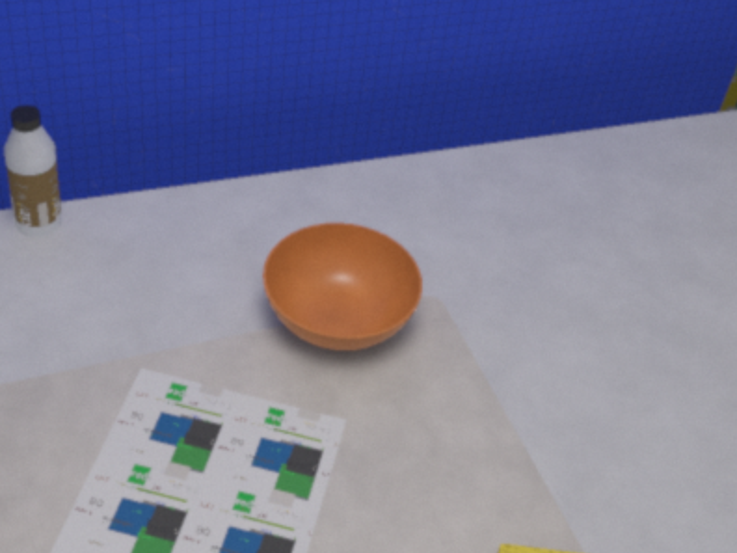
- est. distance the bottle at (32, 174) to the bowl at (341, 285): 0.35 m
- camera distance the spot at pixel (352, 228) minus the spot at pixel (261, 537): 0.21 m
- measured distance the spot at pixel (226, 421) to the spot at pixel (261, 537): 0.13 m
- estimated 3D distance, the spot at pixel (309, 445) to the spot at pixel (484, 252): 0.34 m
